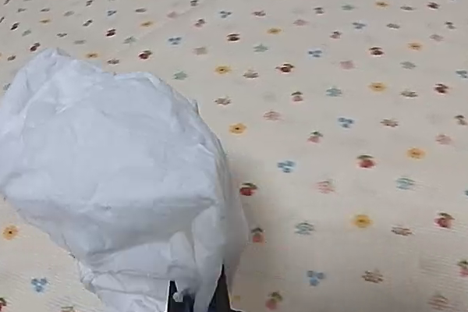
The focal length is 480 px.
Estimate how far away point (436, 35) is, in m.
0.27
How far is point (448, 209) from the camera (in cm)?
18.8
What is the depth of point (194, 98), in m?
0.26
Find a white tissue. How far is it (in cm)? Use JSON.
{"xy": [110, 161], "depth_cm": 11.4}
